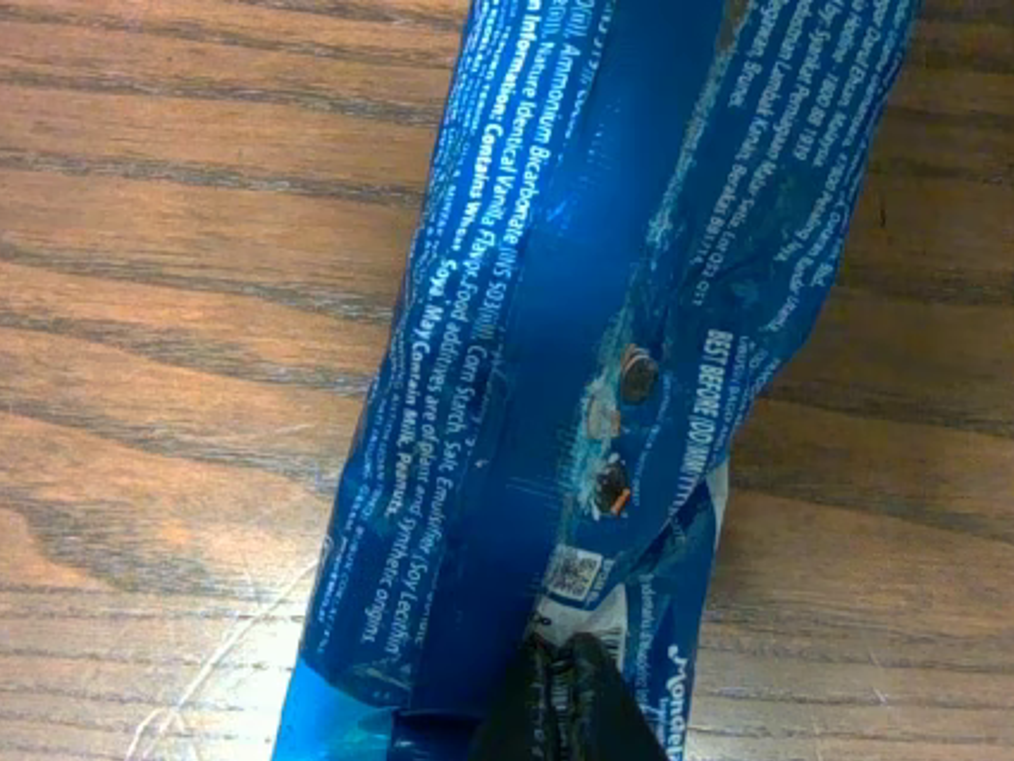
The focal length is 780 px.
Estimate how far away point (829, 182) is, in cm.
8.6
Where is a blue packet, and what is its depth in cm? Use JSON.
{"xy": [657, 130], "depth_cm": 8.0}
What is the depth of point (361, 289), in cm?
11.4
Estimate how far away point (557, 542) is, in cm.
8.8
